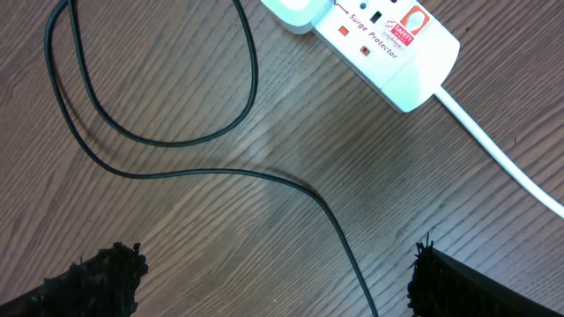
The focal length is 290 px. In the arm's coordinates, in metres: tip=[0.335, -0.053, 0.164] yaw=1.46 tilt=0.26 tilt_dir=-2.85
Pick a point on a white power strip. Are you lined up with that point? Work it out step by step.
White power strip: at (384, 34)
Spot straight below the gripper: (300, 160)
Offset right in the image ≈ 0.062 m
Offset up in the image ≈ 0.103 m
Image right, in the arm's axes = (cos(yaw), sin(yaw)) = (cos(1.46), sin(1.46)) = (0.111, 0.994)
Image up, in the arm's axes = (-sin(yaw), cos(yaw)) = (-0.994, 0.111)
Move = offset right · image right + offset up · image up = 0.062 · (0.111, 0.994) + 0.103 · (-0.994, 0.111) = (-0.095, 0.073) m
New position = tip + move = (0.335, -0.053) + (-0.095, 0.073) = (0.240, 0.020) m
Distance to move = √((-0.095)² + 0.073²) = 0.120 m
Lined up (within 0.02 m)? 0.120 ≥ 0.02, so no
